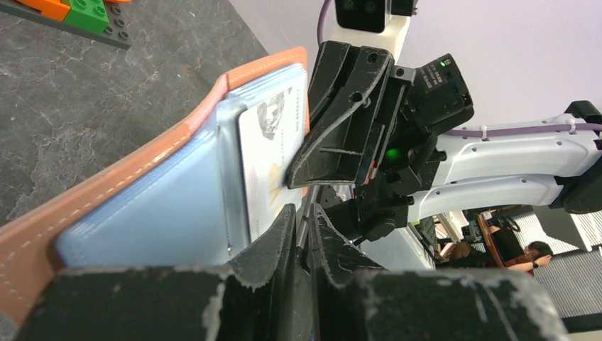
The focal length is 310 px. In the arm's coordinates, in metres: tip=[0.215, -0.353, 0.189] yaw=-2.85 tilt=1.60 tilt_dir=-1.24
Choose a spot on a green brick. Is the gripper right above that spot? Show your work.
Green brick: pixel (86, 17)
Spot straight below the gripper: (127, 297)
Error right in the picture ~ -0.137 m
Error up in the picture ~ 0.208 m
Picture right, in the arm's axes = (cos(yaw), sin(yaw)) = (cos(-2.85), sin(-2.85)) = (-0.958, -0.287)
Picture up, in the arm's axes = (-sin(yaw), cos(yaw)) = (0.287, -0.958)
Move = error right * picture right + error up * picture up = -0.137 * (-0.958, -0.287) + 0.208 * (0.287, -0.958) = (0.191, -0.160) m
Target = tip + move = (0.215, -0.353) + (0.191, -0.160) = (0.406, -0.513) m
Distance to move = sqrt(0.191**2 + (-0.160)**2) = 0.249 m
Lined up (within 0.02 m)? 0.249 >= 0.02, so no
